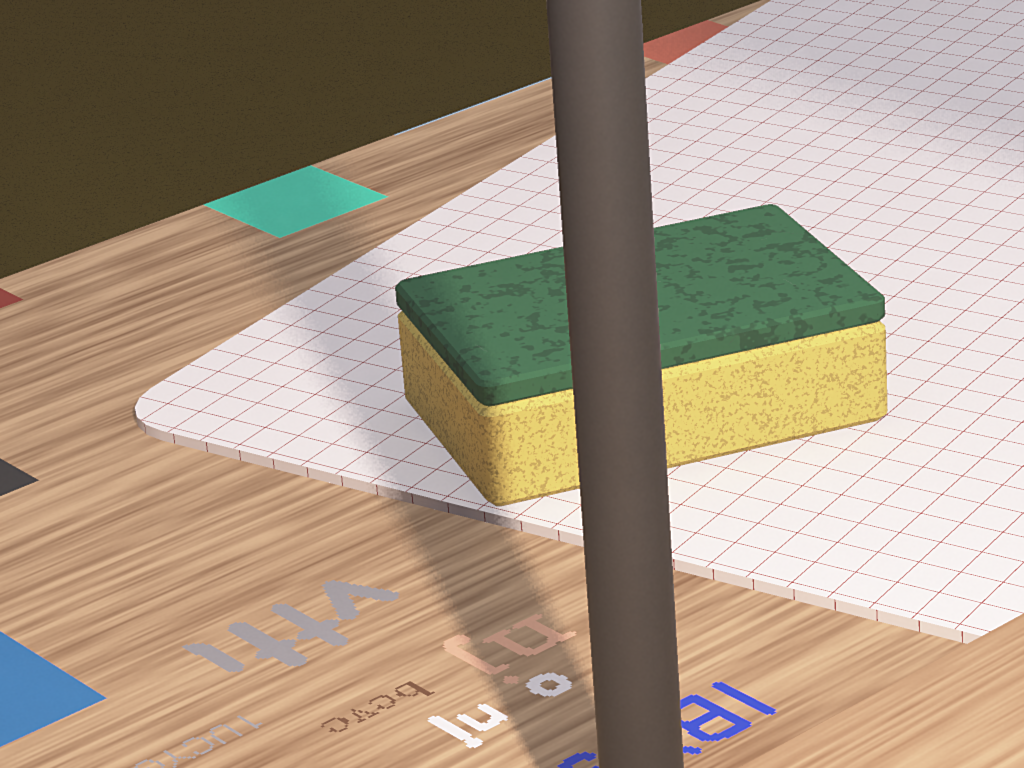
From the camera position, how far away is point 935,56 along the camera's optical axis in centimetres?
96.4

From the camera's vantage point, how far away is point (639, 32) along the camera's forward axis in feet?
1.755

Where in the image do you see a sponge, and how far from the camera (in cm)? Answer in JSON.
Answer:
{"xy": [725, 345], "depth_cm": 73.9}

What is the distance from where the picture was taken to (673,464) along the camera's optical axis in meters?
0.747

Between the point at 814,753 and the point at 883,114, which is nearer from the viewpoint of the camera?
the point at 814,753

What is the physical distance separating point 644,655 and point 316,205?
347 mm

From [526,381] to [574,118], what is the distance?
19.3cm

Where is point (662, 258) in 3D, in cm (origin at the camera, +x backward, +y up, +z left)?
(-77.5, 2.8, -3.4)

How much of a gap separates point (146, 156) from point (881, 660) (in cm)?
242.7

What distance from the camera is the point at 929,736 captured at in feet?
2.027

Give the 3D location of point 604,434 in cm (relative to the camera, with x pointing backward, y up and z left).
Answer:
(-56.0, -0.8, -1.5)

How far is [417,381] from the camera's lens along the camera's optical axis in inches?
30.36

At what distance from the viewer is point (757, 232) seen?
2.574 ft

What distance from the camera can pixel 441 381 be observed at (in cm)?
75.1

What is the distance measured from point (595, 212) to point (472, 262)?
1.032 feet

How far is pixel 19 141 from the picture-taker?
311.0 centimetres

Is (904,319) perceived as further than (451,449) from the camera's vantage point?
Yes

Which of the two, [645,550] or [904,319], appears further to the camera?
[904,319]
